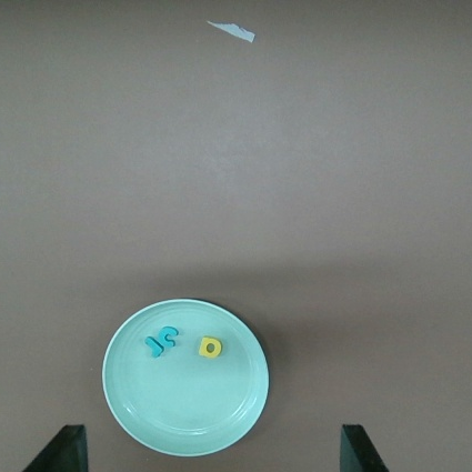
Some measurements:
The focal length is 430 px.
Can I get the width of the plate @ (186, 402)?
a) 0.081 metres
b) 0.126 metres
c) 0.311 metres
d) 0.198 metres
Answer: d) 0.198 metres
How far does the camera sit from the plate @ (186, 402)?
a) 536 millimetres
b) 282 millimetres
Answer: a) 536 millimetres
